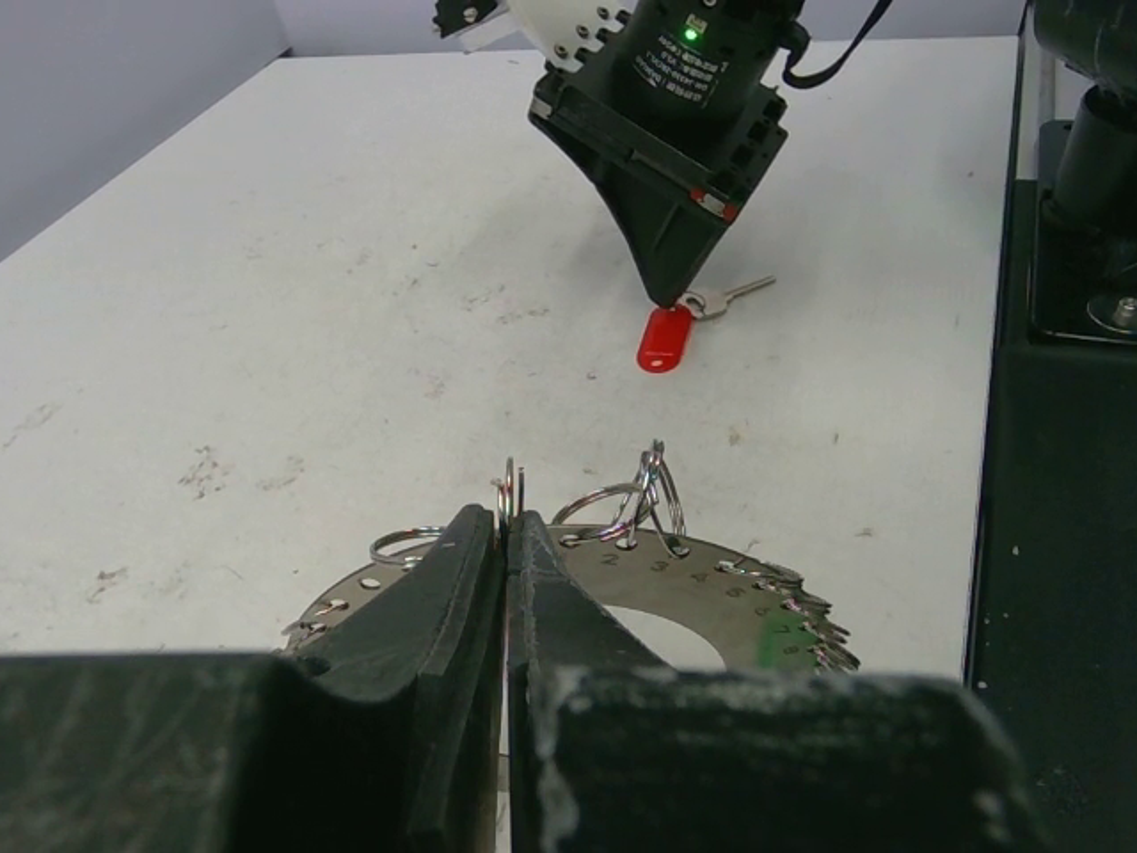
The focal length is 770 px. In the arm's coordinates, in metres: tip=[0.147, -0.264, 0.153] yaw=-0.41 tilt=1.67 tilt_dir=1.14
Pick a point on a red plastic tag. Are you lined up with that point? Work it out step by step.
Red plastic tag: pixel (668, 329)
Where the gripper would land if lowered vertically: (592, 800)
Offset right in the image ≈ 0.052 m
Offset up in the image ≈ 0.224 m
Image right, in the arm's axes = (cos(yaw), sin(yaw)) = (cos(-0.41), sin(-0.41)) = (0.917, -0.399)
Image up, in the arm's axes = (-sin(yaw), cos(yaw)) = (0.399, 0.917)
Move = offset right × image right + offset up × image up = 0.052 × (0.917, -0.399) + 0.224 × (0.399, 0.917) = (0.137, 0.185) m
New position = tip + move = (0.147, -0.264) + (0.137, 0.185) = (0.284, -0.079) m
Length of the move = √(0.137² + 0.185²) = 0.230 m
Lined up (within 0.02 m)? 0.230 ≥ 0.02, so no
